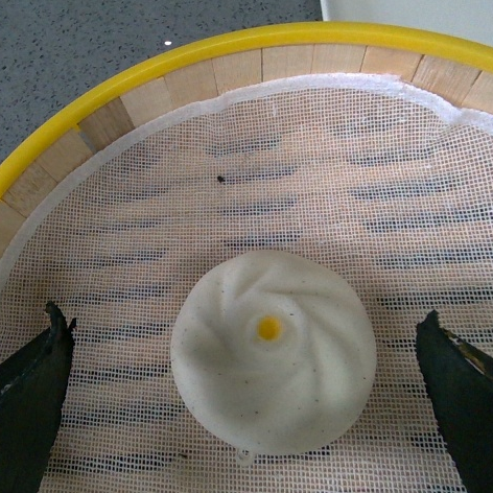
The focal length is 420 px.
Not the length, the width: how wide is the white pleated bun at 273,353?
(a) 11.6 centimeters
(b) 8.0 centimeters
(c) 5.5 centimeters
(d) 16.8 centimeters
c
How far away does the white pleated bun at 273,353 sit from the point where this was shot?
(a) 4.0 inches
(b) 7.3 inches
a
